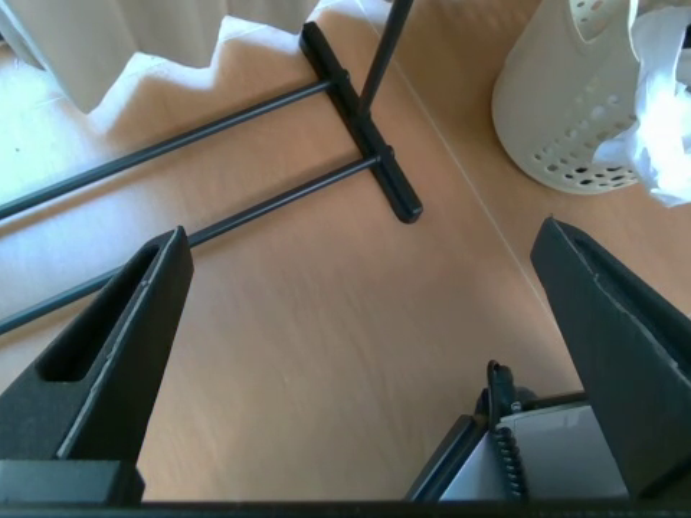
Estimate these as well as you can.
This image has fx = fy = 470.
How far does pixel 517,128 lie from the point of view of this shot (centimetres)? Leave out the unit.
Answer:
80
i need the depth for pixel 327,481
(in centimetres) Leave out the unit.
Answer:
68
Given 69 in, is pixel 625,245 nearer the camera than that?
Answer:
Yes.
